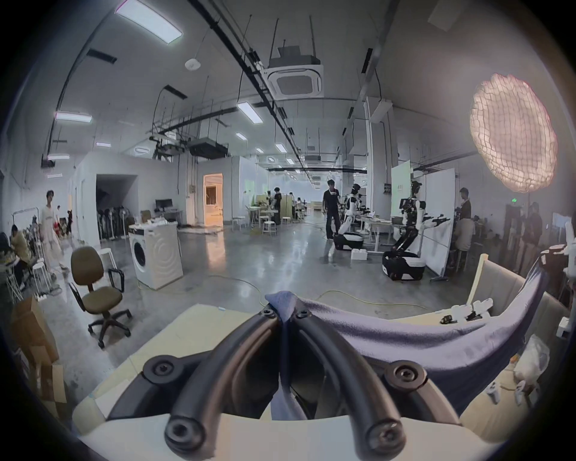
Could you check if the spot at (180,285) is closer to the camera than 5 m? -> yes
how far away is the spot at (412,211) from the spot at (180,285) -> 3.53 m
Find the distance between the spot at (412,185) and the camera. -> 2.12 m
